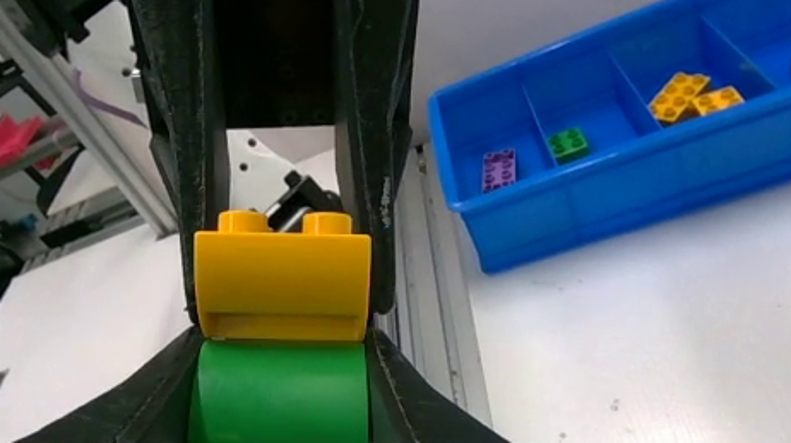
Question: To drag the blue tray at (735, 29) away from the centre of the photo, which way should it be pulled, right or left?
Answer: Right.

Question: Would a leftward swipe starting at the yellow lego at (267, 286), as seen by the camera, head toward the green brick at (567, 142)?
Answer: No.

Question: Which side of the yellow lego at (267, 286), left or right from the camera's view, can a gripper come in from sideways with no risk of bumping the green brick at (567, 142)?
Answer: Left.

